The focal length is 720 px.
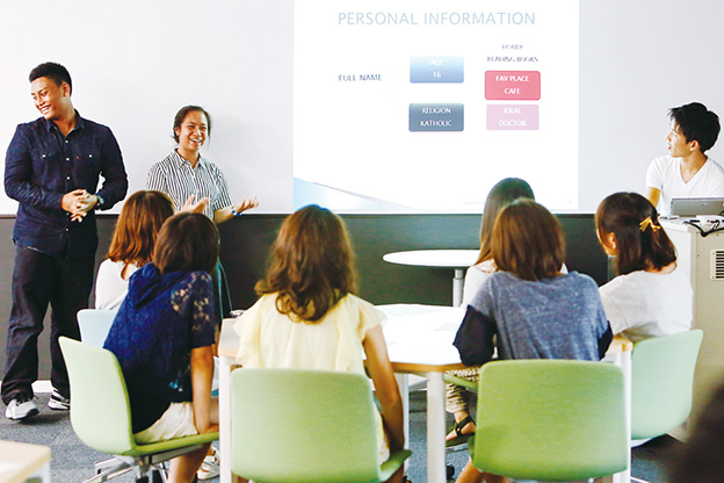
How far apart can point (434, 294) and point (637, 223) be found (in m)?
2.17

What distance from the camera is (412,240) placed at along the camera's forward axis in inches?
183

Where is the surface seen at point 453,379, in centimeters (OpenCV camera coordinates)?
(34, 51, 271)

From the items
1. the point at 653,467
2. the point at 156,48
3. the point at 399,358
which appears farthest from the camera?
the point at 156,48

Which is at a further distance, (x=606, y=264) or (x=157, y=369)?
(x=606, y=264)

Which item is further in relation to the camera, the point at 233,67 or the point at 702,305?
the point at 233,67

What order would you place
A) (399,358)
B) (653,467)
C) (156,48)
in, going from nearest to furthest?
(399,358) < (653,467) < (156,48)

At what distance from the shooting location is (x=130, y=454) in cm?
219

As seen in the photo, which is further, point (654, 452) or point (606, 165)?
point (606, 165)

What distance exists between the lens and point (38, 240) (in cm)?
401

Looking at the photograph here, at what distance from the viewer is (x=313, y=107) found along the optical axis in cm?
457

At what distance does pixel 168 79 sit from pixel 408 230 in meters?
1.78

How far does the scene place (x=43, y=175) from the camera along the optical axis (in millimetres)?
4031

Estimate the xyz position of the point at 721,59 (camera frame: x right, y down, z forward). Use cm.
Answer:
(229, -116, 461)

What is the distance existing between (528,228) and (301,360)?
2.47ft

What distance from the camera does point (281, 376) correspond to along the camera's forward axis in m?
1.83

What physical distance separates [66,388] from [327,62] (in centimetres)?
252

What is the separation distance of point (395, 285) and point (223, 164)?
52.8 inches

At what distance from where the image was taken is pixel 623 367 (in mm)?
2258

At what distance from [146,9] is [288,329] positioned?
126 inches

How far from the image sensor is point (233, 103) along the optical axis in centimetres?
454

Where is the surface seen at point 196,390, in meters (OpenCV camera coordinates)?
(-0.53, 0.47, 2.30)

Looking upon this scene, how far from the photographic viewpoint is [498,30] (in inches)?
179
